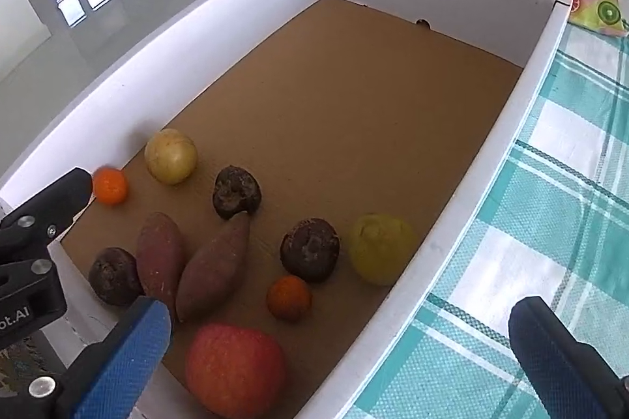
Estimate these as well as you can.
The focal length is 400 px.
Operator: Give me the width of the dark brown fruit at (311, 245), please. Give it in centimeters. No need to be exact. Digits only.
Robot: 4
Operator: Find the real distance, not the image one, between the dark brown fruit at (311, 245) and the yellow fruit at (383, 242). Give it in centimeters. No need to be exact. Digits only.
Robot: 5
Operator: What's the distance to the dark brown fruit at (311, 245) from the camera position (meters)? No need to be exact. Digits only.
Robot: 0.28
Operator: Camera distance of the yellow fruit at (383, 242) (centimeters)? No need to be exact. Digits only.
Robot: 26
